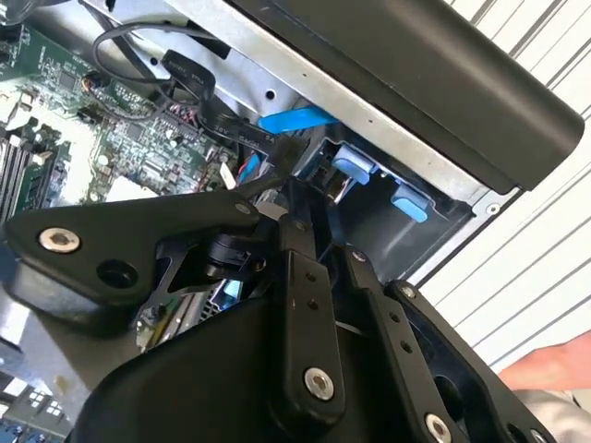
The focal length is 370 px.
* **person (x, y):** (549, 365)
